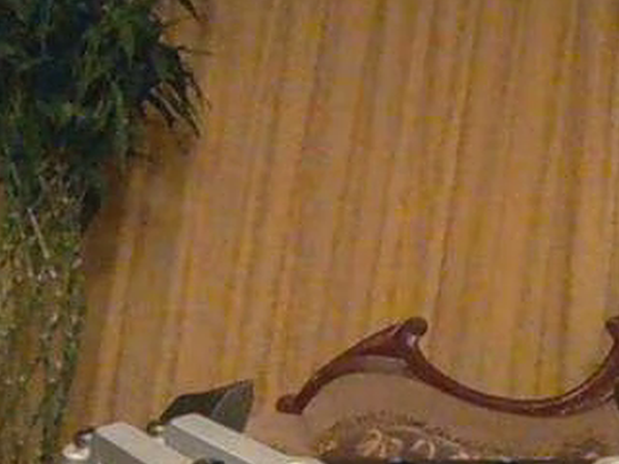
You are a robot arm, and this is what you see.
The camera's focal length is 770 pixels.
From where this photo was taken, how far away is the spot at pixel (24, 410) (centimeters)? 216 cm
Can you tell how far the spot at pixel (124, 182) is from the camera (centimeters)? 271 cm
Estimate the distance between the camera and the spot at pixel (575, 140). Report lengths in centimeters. 253 cm
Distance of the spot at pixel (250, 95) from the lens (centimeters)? 269 cm
